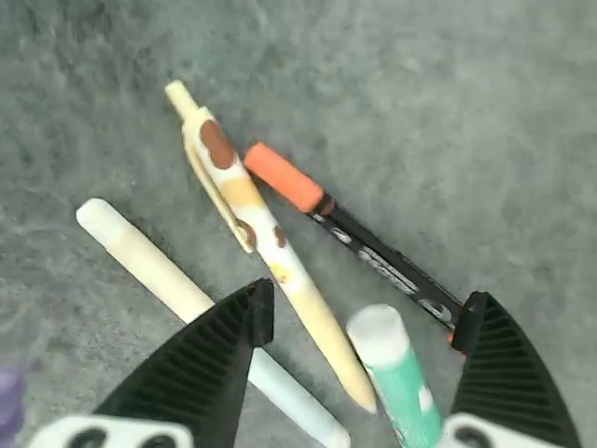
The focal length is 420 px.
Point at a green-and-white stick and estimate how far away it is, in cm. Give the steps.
Location: (396, 374)
Edge pixels: (376, 388), (420, 367)
Size in pixels = √((420 - 376)² + (388 - 367)²) = 49 px
True size ≈ 1.8 cm
Depth = focal length × true size / size in pixels = 420 × 1.8 / 49 = 15.4 cm
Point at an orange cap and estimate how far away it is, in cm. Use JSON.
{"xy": [285, 177], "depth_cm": 13.3}
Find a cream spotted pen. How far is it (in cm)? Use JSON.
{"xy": [256, 234], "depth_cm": 13.7}
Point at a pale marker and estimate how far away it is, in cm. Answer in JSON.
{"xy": [159, 266], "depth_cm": 14.4}
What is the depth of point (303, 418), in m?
0.17
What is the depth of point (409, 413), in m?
0.16
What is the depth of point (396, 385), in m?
0.15
